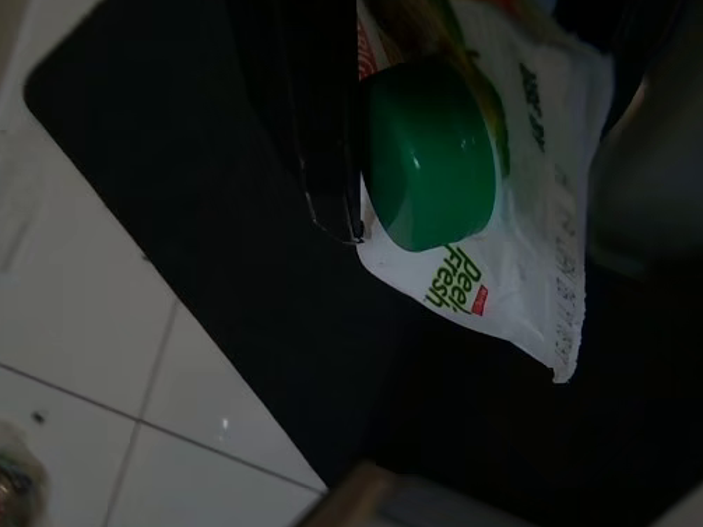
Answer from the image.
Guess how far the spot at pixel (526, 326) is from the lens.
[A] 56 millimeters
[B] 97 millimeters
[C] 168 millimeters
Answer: B
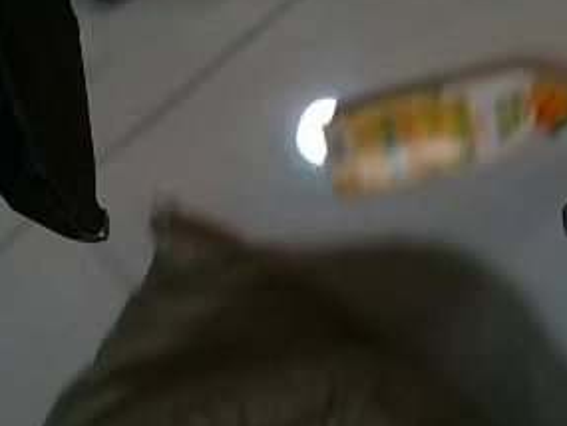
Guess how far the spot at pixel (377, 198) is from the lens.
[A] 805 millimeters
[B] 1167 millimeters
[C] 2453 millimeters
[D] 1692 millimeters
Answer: A
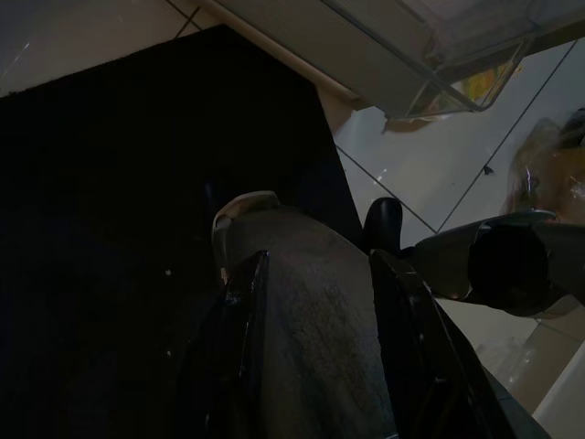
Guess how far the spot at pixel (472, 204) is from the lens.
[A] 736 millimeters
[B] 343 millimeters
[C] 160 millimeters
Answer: A
